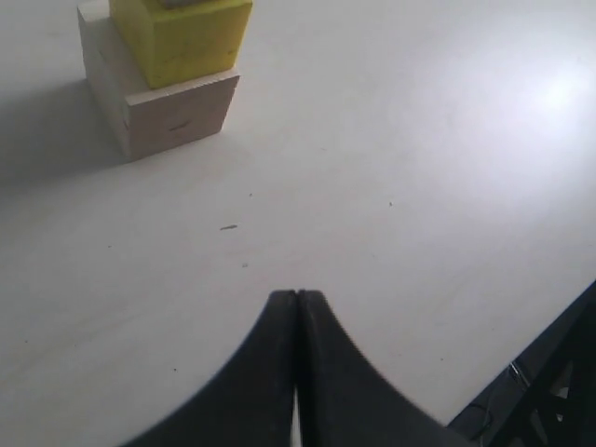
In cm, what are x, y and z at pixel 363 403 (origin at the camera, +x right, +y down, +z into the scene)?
(1.0, 3.0, 6.9)

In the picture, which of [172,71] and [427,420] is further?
[172,71]

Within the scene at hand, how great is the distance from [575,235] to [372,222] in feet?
0.77

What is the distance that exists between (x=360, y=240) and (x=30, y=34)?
31.6cm

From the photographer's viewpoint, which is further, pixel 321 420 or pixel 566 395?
pixel 566 395

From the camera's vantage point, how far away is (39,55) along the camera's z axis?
1.192 ft

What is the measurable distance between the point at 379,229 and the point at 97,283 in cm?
23.1

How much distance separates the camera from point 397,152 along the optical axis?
0.45 m

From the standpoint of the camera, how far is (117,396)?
0.29 metres

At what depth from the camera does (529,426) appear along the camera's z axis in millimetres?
508

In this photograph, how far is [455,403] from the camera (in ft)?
1.21

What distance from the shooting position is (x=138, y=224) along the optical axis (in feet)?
1.11

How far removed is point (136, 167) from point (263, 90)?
0.14 m

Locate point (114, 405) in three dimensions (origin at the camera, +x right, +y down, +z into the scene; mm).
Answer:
(-115, 128, 293)

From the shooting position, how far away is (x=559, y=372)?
472 mm

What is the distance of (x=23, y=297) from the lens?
0.980 ft

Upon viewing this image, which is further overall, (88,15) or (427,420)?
(88,15)
